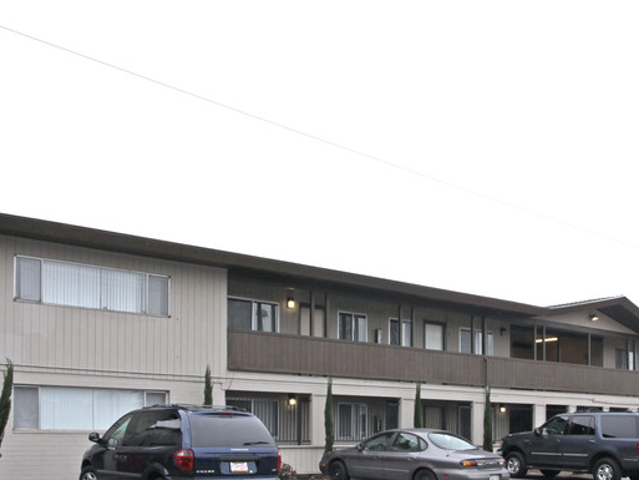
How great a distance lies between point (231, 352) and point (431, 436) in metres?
5.56

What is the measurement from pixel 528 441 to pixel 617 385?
13.0 metres

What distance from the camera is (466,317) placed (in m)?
34.2

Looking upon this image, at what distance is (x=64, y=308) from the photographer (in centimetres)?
2114

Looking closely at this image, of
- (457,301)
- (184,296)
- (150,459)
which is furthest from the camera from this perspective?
(457,301)

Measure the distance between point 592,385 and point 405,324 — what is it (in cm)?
983

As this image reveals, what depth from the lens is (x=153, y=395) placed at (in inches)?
889

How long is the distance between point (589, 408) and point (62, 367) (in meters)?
22.4

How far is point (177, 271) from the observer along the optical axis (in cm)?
2333

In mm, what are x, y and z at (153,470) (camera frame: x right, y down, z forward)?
(-2560, 3571, 15807)

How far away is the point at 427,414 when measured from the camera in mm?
32484

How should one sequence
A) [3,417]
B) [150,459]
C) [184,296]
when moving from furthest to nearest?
[184,296] > [3,417] > [150,459]

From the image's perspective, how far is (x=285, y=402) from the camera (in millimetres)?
26764

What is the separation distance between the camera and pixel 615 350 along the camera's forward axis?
4362cm

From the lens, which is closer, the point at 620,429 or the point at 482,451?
the point at 482,451

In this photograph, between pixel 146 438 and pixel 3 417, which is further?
pixel 3 417

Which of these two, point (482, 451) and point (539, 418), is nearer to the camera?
point (482, 451)

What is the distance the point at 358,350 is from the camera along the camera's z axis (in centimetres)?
2768

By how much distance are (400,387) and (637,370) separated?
16593 mm

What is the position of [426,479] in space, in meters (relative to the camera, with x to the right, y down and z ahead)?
(2.22, 4.95, 20.88)

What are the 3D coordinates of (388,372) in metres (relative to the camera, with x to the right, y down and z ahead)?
(1.94, 3.74, 28.64)

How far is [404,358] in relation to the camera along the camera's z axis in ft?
95.9

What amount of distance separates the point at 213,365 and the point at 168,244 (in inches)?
131
